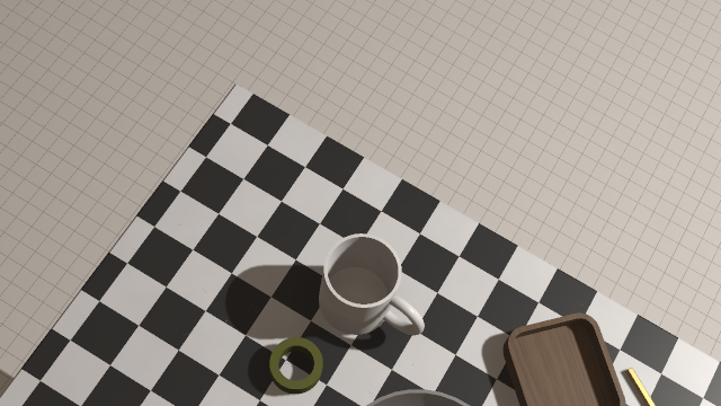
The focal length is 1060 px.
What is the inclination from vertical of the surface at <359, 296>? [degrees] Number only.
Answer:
90
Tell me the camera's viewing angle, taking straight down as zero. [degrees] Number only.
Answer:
24
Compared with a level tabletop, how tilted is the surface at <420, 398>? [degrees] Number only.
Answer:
71
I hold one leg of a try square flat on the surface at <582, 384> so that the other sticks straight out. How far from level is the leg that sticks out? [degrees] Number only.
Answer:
90
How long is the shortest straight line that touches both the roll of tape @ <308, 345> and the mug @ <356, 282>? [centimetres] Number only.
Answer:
2.8
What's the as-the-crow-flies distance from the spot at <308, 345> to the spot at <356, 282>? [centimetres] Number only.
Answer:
8.1
